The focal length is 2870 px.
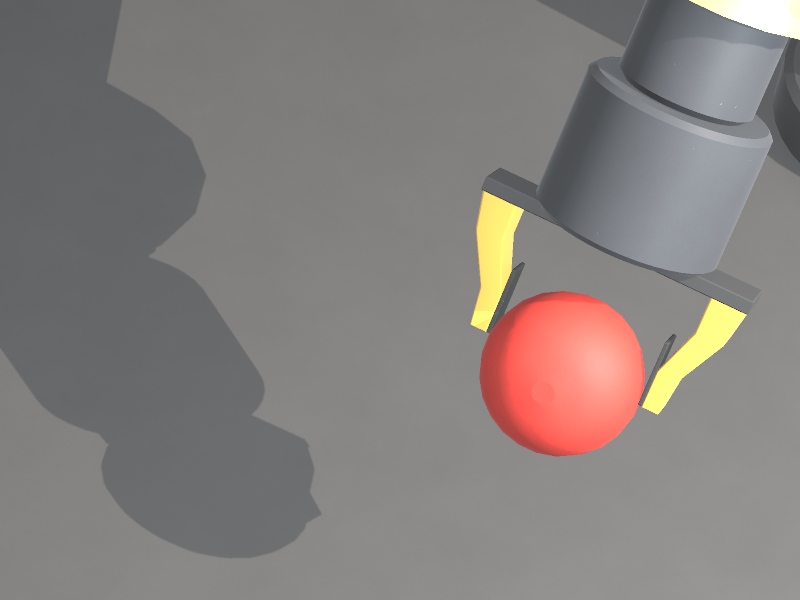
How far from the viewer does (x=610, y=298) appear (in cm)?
139.9

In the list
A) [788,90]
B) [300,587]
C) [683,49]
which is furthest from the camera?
[788,90]

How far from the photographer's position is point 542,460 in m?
1.327

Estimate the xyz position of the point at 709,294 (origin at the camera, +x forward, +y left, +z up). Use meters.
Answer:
(1.117, -0.121, 0.002)

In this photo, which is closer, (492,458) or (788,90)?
(492,458)

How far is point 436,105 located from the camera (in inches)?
58.04

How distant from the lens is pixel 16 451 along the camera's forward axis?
129.5cm

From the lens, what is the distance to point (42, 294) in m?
1.359

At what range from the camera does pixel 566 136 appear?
1.110 m

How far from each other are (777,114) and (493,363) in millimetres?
405

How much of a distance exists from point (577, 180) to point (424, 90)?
391 millimetres

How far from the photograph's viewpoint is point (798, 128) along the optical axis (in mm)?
1462

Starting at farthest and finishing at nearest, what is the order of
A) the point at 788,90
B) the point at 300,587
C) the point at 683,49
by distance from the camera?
the point at 788,90 > the point at 300,587 > the point at 683,49

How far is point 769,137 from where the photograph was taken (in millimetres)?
1109

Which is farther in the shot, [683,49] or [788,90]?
[788,90]

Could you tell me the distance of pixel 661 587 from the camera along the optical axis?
128.6cm

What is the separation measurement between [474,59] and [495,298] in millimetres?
375

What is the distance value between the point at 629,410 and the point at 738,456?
22.1 centimetres

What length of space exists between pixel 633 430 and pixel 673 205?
10.81 inches

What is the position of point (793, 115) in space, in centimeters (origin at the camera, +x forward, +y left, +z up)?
(146.4, -20.1, 9.4)

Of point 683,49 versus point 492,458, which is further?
point 492,458

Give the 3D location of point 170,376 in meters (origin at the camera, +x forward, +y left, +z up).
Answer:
(1.335, 0.107, -0.036)

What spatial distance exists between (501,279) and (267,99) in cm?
35.0
